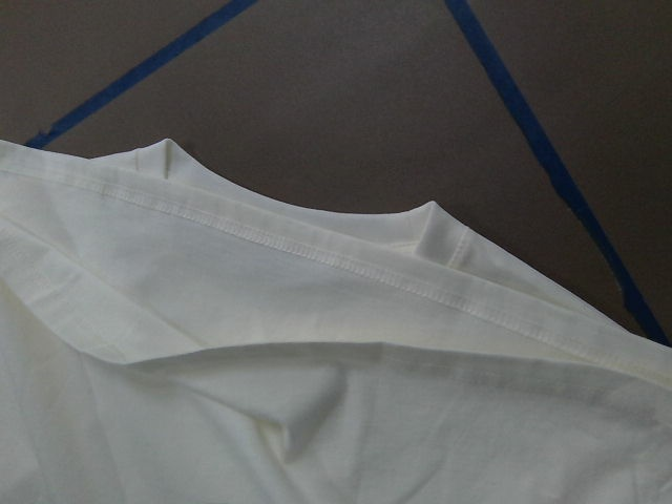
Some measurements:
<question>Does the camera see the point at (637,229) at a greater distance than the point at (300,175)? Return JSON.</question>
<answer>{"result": false}</answer>
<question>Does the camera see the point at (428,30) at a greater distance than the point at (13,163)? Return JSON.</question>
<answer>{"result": false}</answer>
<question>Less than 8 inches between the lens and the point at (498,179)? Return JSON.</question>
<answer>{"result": false}</answer>
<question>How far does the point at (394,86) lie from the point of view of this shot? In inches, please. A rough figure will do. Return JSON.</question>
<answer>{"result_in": 11}</answer>
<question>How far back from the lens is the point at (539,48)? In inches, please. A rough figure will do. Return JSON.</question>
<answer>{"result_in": 10}</answer>
